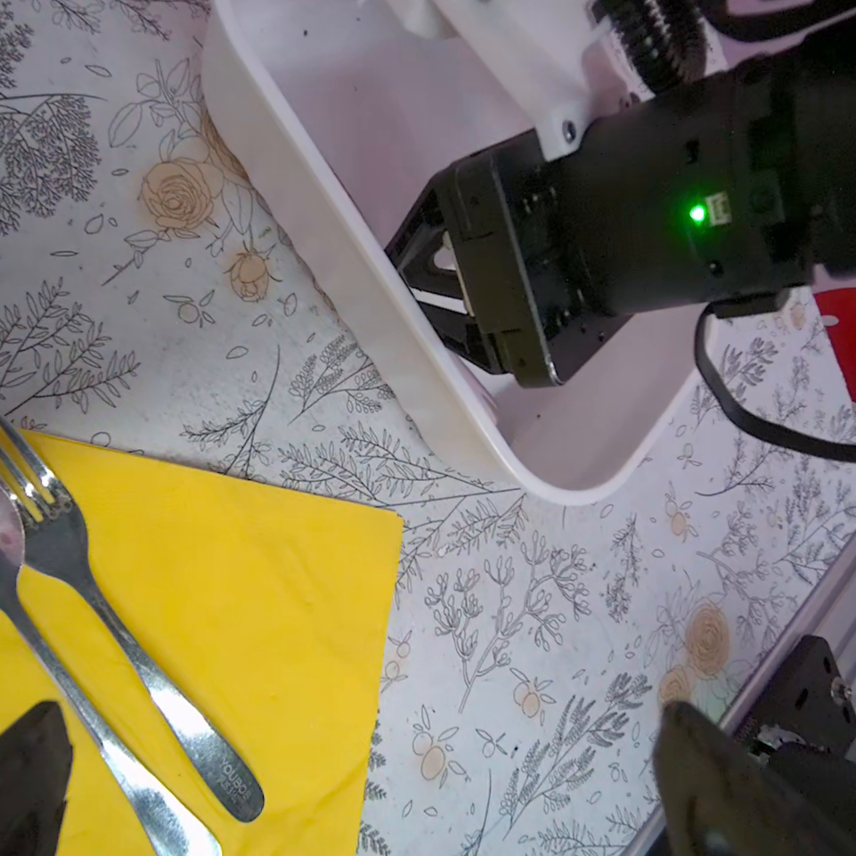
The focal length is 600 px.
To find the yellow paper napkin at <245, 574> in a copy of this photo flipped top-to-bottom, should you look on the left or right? left
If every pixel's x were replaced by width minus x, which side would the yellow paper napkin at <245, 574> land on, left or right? right
